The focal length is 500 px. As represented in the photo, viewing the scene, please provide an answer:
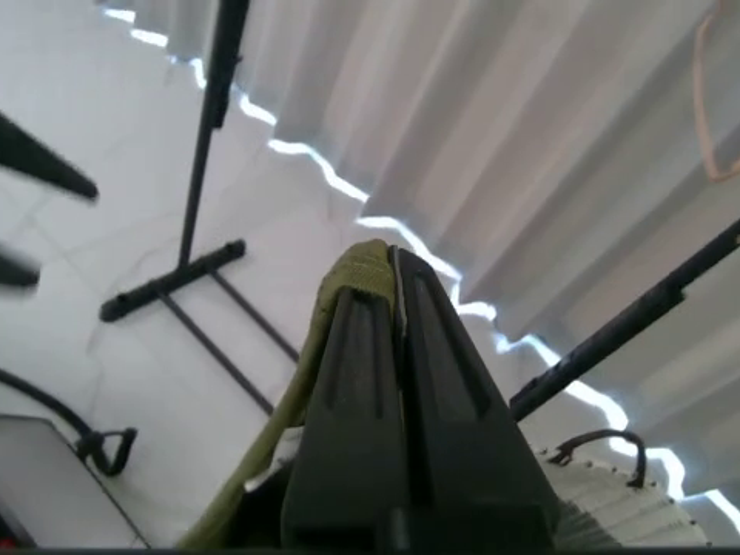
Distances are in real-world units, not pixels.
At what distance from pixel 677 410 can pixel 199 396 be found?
1.225 meters

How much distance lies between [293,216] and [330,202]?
0.154 metres

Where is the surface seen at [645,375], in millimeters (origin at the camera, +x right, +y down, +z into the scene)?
(756, 270, 1405)

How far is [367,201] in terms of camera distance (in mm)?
1588

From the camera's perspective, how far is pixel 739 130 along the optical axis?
101.6 cm

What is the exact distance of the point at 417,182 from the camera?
1.549 m

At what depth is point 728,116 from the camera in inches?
40.05

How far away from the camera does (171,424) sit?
0.983 m

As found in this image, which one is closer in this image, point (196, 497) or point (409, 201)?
point (196, 497)

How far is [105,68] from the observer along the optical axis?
1.601m

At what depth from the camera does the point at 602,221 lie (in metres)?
1.241

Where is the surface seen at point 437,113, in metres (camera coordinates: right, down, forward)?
(0.182, -0.454, 1.388)

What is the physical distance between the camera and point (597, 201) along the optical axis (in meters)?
1.236

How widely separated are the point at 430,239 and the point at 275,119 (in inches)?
28.00

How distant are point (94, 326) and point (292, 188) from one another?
751 mm

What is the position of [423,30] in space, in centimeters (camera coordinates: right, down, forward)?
(13.8, -65.3, 131.9)

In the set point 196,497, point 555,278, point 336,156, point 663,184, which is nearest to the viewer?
point 196,497

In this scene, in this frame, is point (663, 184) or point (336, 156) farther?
point (336, 156)

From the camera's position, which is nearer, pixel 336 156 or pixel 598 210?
pixel 598 210

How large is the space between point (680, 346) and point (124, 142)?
162.9cm

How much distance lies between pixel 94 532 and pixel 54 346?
1.673ft

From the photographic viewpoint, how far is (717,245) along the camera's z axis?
0.529m

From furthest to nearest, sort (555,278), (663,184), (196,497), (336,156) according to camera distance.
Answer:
(336,156) > (555,278) > (663,184) > (196,497)
